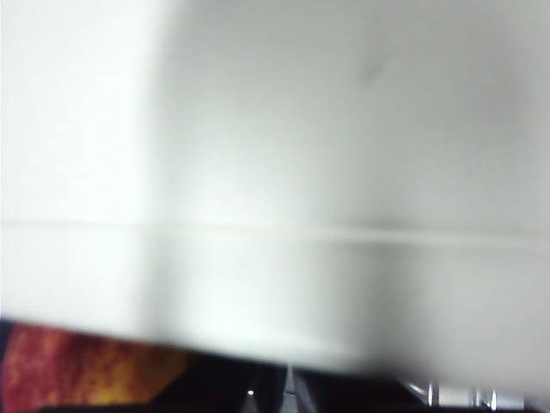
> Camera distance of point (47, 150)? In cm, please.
15.4 cm
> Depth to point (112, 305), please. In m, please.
0.160 m
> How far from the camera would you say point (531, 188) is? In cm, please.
11.5 cm
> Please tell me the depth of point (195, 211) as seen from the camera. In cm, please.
12.8 cm
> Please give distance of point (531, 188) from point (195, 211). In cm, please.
10.4 cm
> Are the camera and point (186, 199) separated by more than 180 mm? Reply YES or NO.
NO
